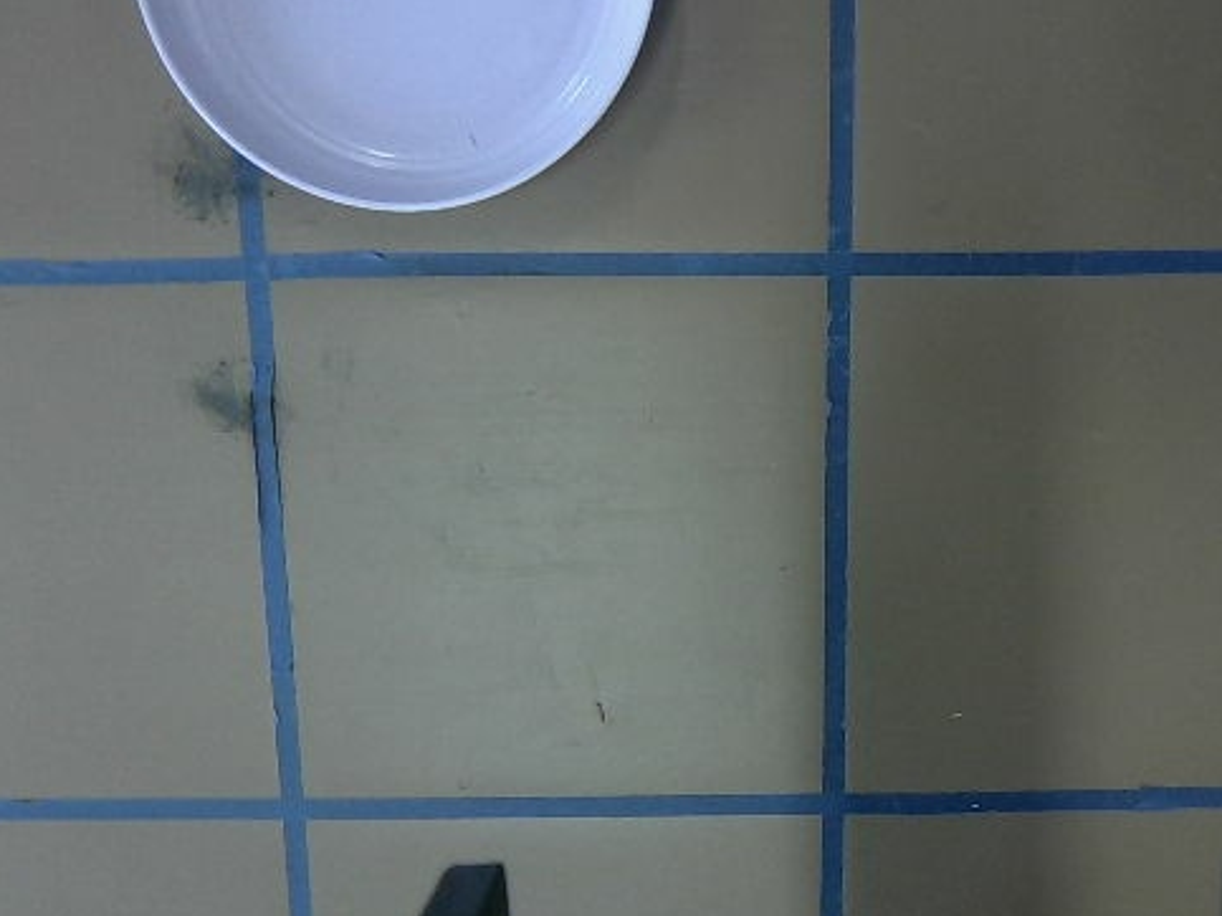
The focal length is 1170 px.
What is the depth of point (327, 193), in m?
0.454
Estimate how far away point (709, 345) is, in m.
0.493
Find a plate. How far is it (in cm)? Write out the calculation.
Location: (401, 31)
Edges: (150, 32), (643, 32)
Size in the image = 643 - 150 = 493 px
Real size ≈ 18.6 cm
Distance from the camera = focal length * real size / size in the image = 1170 * 18.6 / 493 = 44.1 cm
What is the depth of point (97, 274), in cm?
48.4
